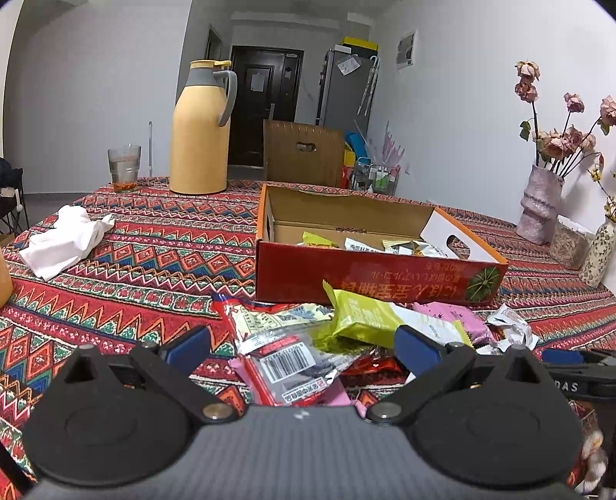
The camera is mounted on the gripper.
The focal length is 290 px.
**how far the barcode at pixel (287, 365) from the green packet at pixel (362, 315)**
~7.0 cm

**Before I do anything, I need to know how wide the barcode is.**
~1.9 cm

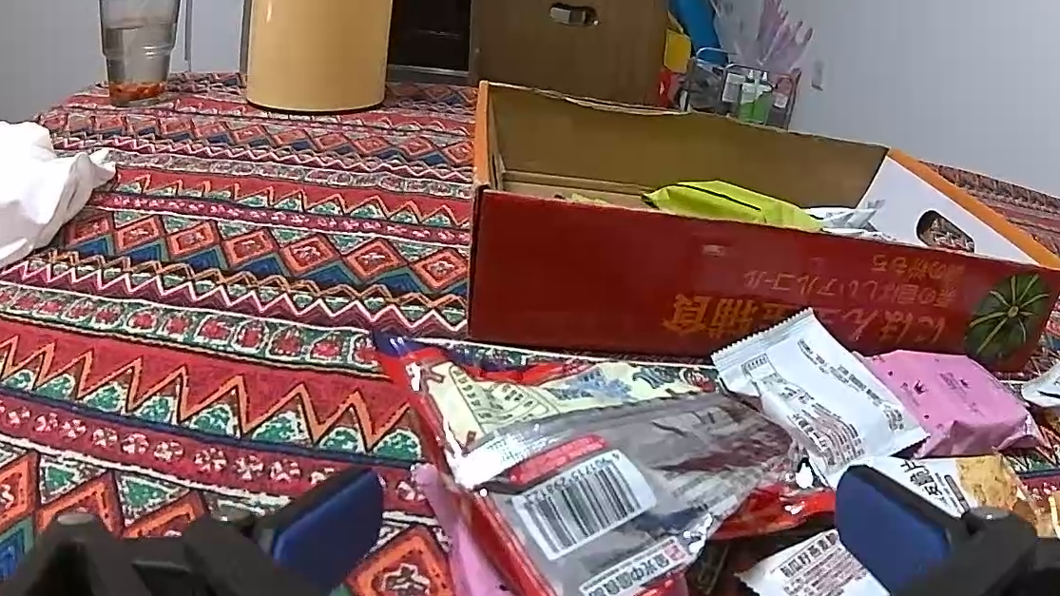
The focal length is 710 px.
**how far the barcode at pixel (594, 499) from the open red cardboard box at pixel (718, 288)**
~16.2 cm

